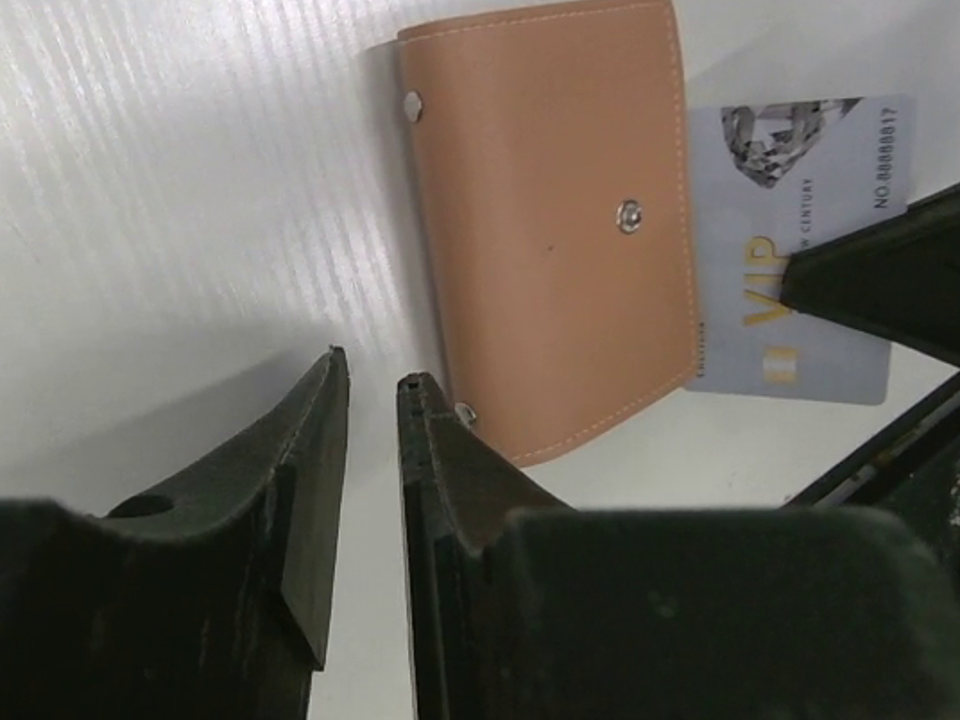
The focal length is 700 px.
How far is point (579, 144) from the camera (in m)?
0.163
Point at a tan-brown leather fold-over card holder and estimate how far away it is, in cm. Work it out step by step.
Position in the image: (547, 111)
Endpoints: (532, 7), (593, 436)
Size in pixels = sqrt((593 - 532)^2 + (436 - 7)^2) = 433 px
True size: about 10.4 cm
Depth = focal length * true size / size in pixels = 700 * 10.4 / 433 = 16.8 cm
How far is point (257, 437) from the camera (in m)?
0.103
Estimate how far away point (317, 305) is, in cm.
16.0
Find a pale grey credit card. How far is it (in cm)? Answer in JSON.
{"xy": [788, 176], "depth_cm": 18.0}
